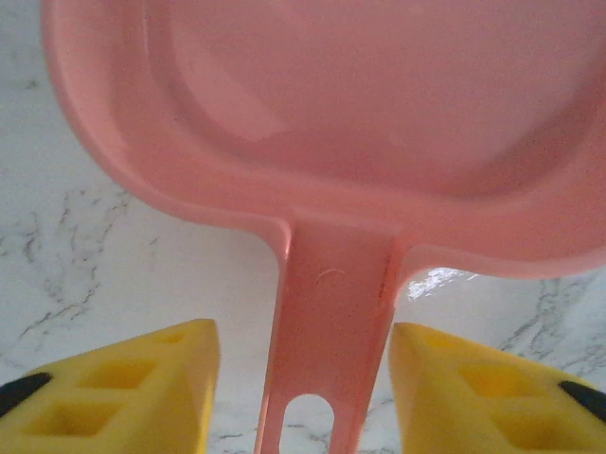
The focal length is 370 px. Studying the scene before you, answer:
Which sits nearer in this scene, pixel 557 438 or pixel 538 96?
pixel 557 438

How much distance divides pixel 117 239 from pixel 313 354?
76 mm

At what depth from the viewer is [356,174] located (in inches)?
4.20

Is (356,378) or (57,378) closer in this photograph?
(57,378)

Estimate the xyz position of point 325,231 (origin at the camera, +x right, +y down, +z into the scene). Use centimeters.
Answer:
(0.5, 0.1, 8.3)

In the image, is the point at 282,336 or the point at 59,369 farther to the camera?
the point at 282,336

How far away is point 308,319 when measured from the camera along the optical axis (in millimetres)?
88

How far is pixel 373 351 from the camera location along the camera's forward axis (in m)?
0.089

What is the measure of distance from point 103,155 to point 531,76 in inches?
4.13

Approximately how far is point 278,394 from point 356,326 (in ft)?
0.090

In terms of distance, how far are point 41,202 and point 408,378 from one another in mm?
123

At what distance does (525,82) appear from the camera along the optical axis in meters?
0.094

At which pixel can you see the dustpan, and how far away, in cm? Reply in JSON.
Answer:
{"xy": [360, 141], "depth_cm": 10.3}

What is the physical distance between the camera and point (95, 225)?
122 millimetres

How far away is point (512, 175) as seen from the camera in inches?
4.03

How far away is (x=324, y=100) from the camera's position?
0.101 metres

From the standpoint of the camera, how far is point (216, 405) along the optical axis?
0.142 m

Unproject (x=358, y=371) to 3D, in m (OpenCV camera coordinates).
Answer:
(0.014, 0.036, 0.091)
